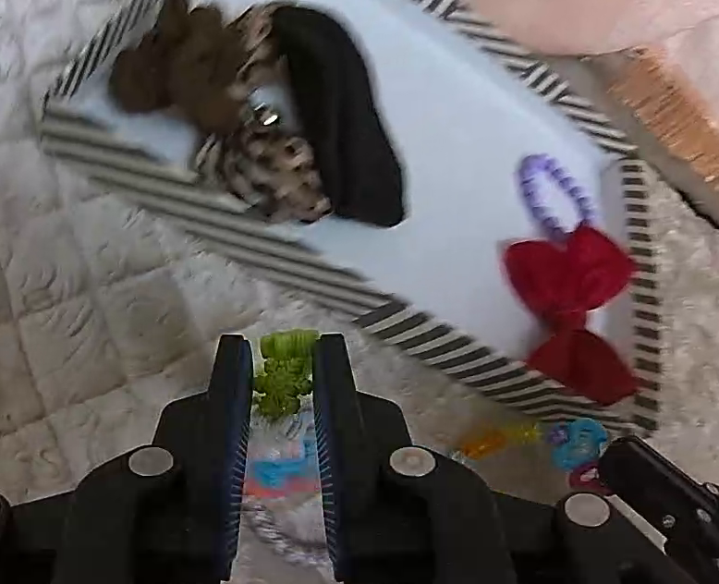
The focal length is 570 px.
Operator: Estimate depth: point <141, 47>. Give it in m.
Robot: 0.200 metres
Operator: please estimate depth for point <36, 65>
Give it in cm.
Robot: 20.6 centimetres
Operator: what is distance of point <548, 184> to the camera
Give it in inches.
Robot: 14.2 inches
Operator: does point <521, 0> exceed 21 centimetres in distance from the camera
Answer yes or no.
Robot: yes
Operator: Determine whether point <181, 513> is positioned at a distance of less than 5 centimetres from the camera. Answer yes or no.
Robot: no
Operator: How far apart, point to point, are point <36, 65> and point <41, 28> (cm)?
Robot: 2.4 centimetres
